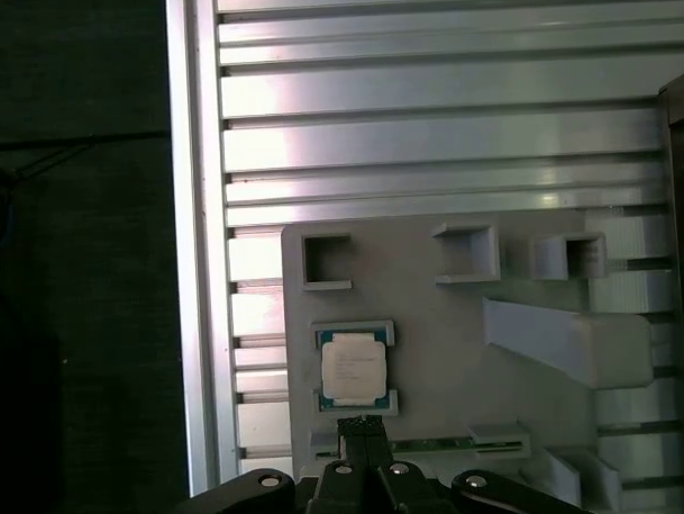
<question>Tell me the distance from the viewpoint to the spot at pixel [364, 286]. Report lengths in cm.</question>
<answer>Estimated at 31.8cm.</answer>
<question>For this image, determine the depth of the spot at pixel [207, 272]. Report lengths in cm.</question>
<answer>32.5cm, roughly.</answer>
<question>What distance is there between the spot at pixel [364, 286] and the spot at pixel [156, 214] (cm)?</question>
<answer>It's about 100.3cm.</answer>
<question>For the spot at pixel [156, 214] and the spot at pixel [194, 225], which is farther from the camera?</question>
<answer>The spot at pixel [156, 214] sits farther back.</answer>
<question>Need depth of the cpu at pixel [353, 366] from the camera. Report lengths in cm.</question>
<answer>The camera is 30.0cm from the cpu at pixel [353, 366].</answer>
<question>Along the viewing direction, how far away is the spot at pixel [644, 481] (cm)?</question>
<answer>Close to 32.1cm.</answer>
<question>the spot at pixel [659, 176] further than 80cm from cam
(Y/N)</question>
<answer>N</answer>
